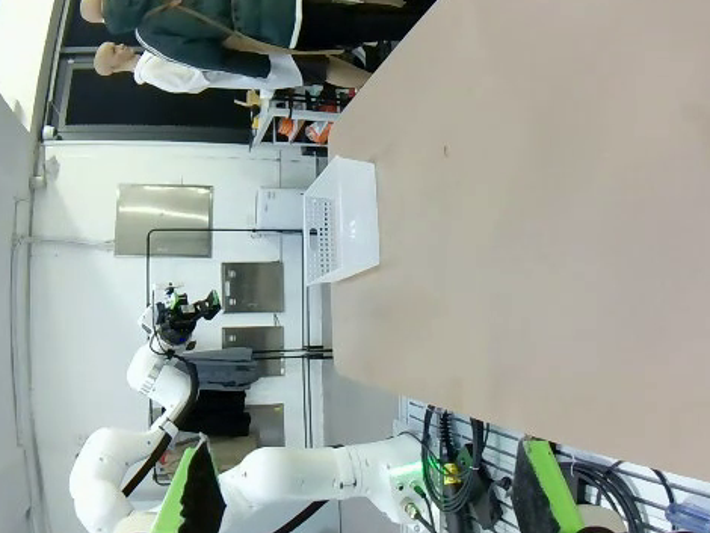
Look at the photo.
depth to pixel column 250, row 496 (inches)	36.4
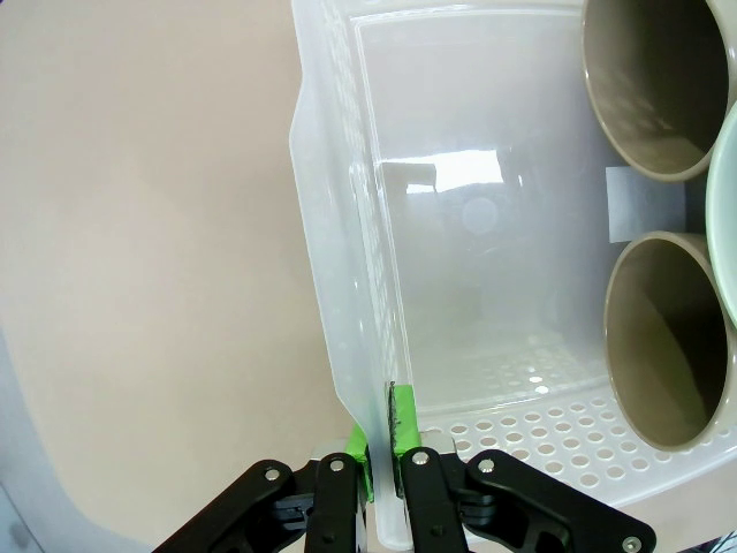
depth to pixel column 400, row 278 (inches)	8.5
